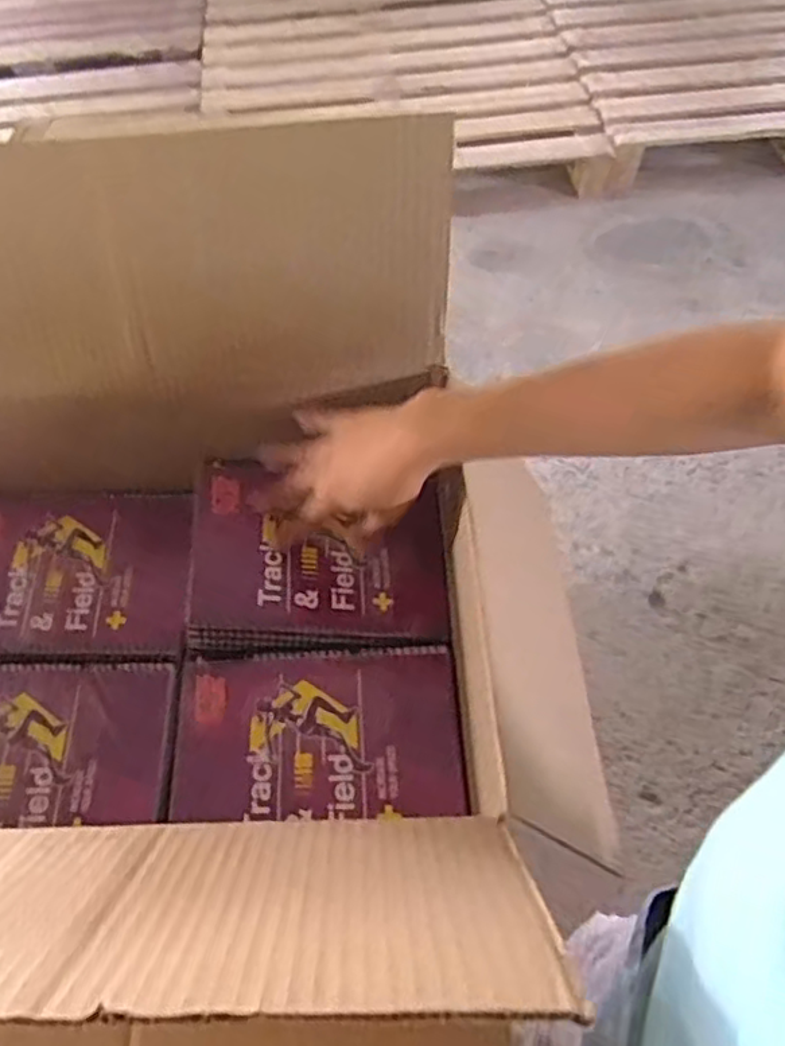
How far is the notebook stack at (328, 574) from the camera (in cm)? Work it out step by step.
Endpoints: (191, 556), (446, 556)
True size ≈ 21.3 cm
Apparent size = 446 - 191 = 255 px
Focal length ≈ 790 px
Distance from the camera = focal length * true size / apparent size = 790 * 21.3 / 255 = 66.0 cm
